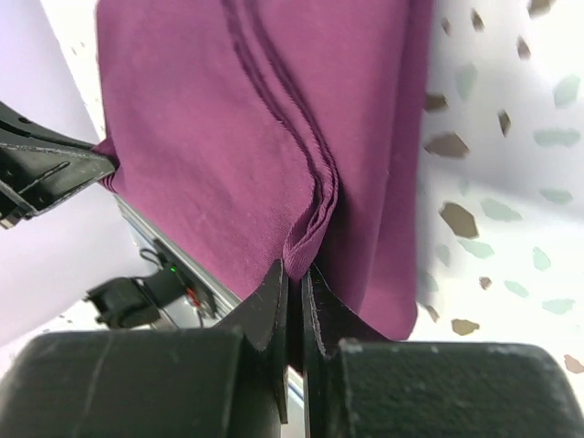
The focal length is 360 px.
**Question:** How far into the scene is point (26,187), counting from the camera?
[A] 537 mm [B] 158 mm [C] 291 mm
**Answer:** [C]

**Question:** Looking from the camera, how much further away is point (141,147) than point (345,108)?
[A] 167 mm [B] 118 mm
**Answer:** [B]

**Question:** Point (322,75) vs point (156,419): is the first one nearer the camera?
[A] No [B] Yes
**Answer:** [A]

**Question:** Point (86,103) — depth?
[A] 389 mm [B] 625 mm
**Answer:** [B]

